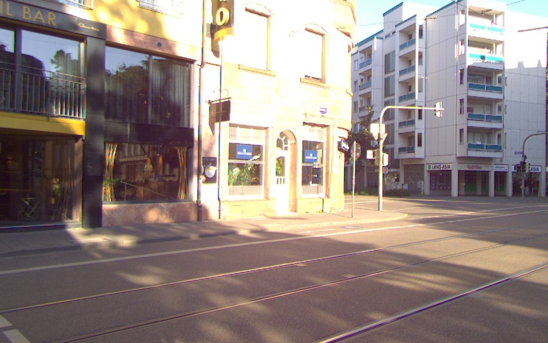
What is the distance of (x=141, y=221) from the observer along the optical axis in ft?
43.5

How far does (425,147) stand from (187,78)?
3744 cm

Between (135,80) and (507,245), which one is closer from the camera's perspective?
(507,245)

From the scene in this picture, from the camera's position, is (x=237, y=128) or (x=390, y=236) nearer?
(x=390, y=236)

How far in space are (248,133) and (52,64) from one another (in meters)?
6.70

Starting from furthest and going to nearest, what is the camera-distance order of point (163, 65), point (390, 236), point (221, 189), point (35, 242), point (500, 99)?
point (500, 99)
point (221, 189)
point (163, 65)
point (390, 236)
point (35, 242)

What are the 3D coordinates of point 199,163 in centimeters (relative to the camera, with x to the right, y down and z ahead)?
(-239, -26, 1466)

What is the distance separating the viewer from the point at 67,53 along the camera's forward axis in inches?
485

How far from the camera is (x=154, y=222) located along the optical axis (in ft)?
42.4

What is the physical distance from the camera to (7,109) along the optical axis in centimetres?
1062

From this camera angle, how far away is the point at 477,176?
49.8 m

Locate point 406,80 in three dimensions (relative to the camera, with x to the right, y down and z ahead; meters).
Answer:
(14.87, -9.87, 50.50)

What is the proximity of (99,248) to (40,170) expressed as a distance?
7198mm

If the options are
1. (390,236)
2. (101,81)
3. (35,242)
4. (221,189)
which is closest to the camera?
(35,242)

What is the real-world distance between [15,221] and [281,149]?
9.38 metres

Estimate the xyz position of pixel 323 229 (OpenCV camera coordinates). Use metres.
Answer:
(1.38, 1.55, 12.58)

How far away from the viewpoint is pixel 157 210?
13.7 meters

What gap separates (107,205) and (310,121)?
893cm

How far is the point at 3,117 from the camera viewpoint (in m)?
10.6

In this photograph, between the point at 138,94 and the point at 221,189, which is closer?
the point at 138,94

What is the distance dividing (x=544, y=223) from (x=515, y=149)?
87.3ft

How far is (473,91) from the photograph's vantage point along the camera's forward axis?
42655mm

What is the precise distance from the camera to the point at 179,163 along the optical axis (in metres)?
14.5
